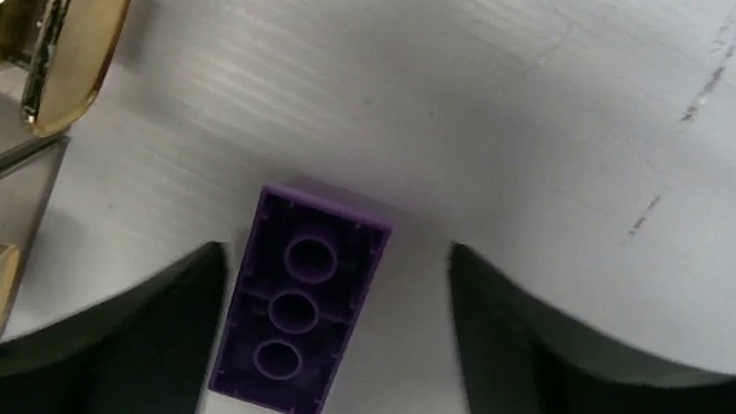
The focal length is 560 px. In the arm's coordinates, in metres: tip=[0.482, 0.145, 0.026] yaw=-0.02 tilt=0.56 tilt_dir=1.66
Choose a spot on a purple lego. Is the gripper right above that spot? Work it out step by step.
Purple lego: at (313, 250)
Where the gripper would land: (336, 256)
Error right in the image: about -0.005 m
Error up in the image: about 0.006 m
Image right, in the arm's axes = (cos(yaw), sin(yaw)) = (cos(-0.02), sin(-0.02)) = (1.000, -0.020)
Image up, in the arm's axes = (-sin(yaw), cos(yaw)) = (0.020, 1.000)
Move = error right * image right + error up * image up = -0.005 * (1.000, -0.020) + 0.006 * (0.020, 1.000) = (-0.005, 0.006) m
Goal = tip + move = (0.482, 0.145) + (-0.005, 0.006) = (0.477, 0.151) m
Distance to move = sqrt((-0.005)^2 + 0.006^2) = 0.008 m
Lined up (within 0.02 m)? 0.008 < 0.02, so yes
